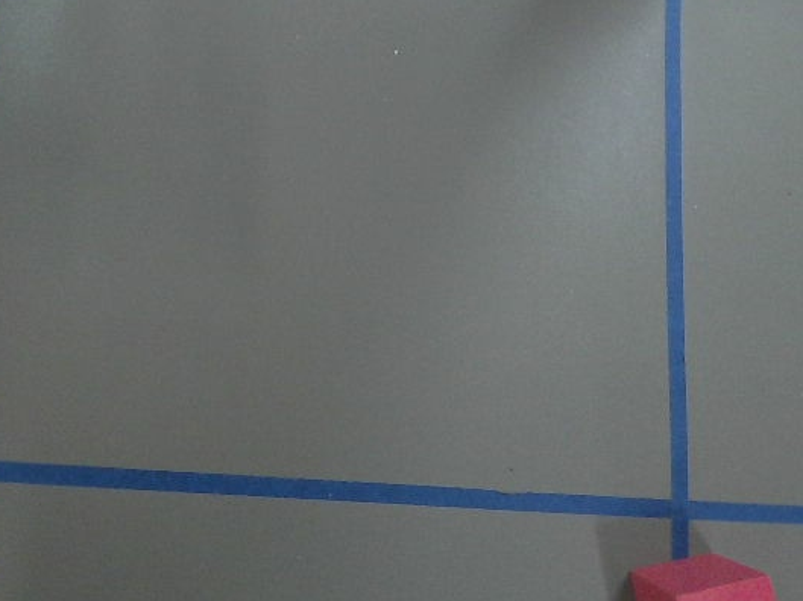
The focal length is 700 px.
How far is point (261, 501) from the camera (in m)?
0.360
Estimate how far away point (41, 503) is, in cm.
34.7
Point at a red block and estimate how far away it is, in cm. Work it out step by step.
Position in the image: (709, 589)
Endpoints: (635, 590), (773, 590)
Size in pixels = 773 - 635 = 138 px
Actual size ≈ 6.6 cm
Distance from the camera = focal length × actual size / size in pixels = 700 × 6.6 / 138 = 33.5 cm
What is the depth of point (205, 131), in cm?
38.7
